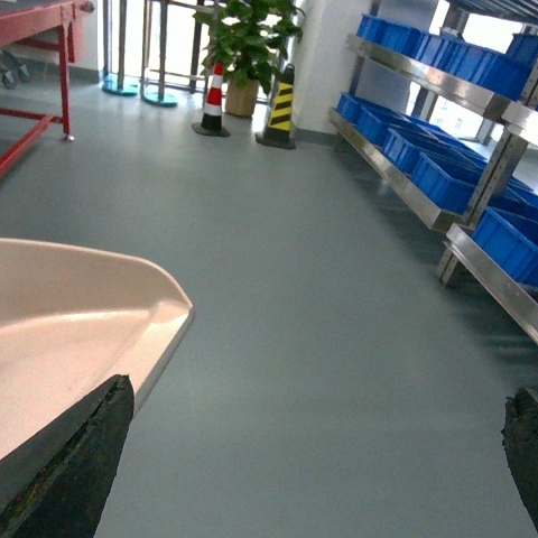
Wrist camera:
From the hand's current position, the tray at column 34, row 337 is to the left.
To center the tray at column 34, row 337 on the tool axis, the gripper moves 0.152 m left and 0.089 m down.
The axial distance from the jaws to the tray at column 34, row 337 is 0.128 m.
